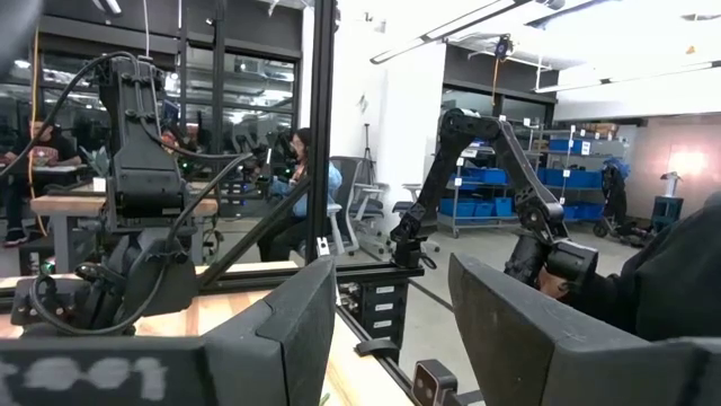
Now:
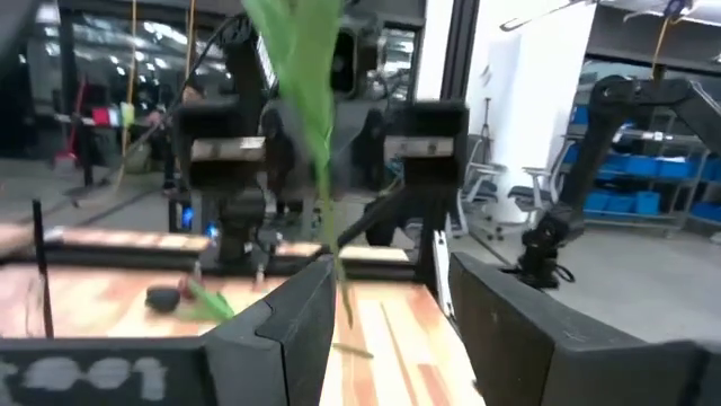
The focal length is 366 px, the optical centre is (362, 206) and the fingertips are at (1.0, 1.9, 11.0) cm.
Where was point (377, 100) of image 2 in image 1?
[262, 129]
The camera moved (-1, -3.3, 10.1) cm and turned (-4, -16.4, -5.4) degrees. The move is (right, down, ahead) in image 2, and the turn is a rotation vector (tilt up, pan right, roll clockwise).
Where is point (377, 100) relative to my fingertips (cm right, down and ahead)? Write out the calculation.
Match in image 1: (262, 129)
Lens distortion: small
Corrected for the turn = (262, 129) rotated by (4, 16.4, 5.4) degrees = (377, 101)
Disparity in y = 101 - 100 = 1 px, too small to triangulate
Estimated depth ~ 23.2 cm
Right of the camera = (x - centre x) * depth / focal length = (377 - 362) * 23.2 / 366 = 1.0 cm
Down from the camera = (y - centre y) * depth / focal length = (100 - 206) * 23.2 / 366 = -6.7 cm
Offset = (right, down, depth) - fingertips = (1.0, -6.7, 23.2) - (1.0, 1.9, 11.0) = (0.0, -8.6, 12.2) cm
Between the fingers? no
